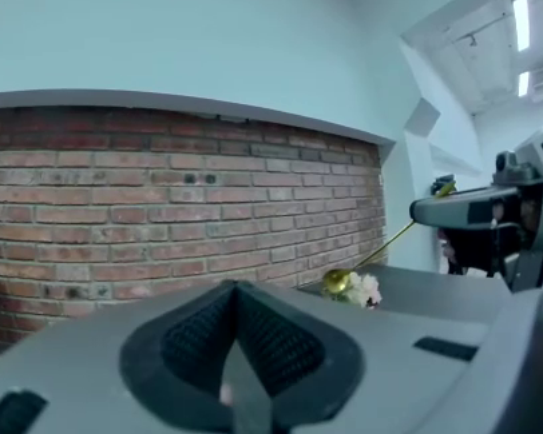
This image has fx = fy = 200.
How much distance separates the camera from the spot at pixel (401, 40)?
Depth: 91.1 centimeters.

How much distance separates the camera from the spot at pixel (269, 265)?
Depth: 76.4 centimeters.

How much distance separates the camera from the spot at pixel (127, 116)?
Depth: 49.0 centimeters.

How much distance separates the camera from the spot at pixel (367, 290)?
Depth: 59.7 centimeters.

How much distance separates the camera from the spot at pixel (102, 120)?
Depth: 44.8 centimeters.

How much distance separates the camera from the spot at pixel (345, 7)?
Depth: 95.7 centimeters.

